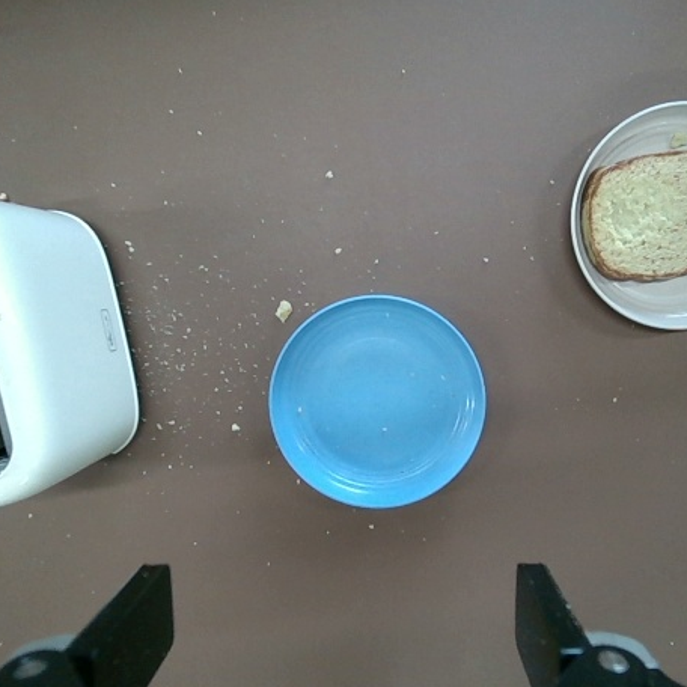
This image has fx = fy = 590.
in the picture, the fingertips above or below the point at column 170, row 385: below
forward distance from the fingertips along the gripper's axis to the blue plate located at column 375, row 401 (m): 0.387
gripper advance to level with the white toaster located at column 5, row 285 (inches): 9.2
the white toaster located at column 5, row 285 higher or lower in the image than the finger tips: higher
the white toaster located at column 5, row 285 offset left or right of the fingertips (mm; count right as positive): -245
